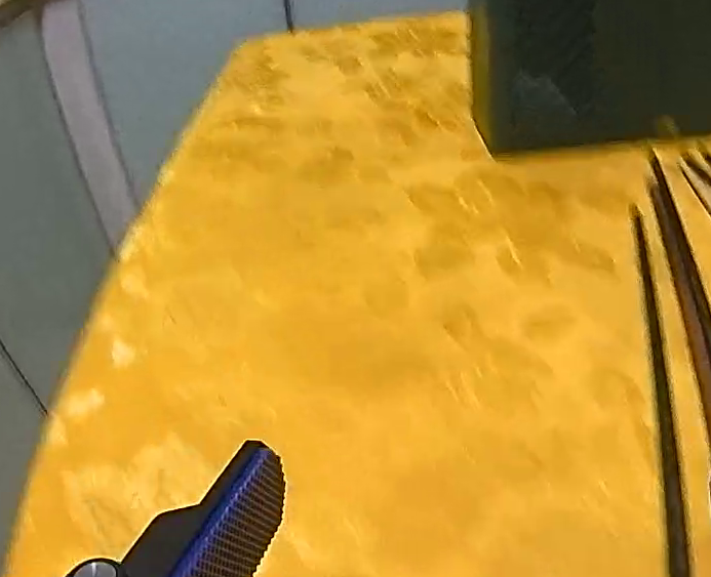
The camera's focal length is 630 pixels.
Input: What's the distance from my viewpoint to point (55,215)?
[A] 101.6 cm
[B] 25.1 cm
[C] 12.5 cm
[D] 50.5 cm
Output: A
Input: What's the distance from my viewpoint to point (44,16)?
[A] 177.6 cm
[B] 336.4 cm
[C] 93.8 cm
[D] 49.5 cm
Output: C
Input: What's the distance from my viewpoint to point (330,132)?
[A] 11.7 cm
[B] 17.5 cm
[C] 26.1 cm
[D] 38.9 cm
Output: D
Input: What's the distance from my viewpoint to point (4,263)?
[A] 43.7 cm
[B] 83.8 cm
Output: B
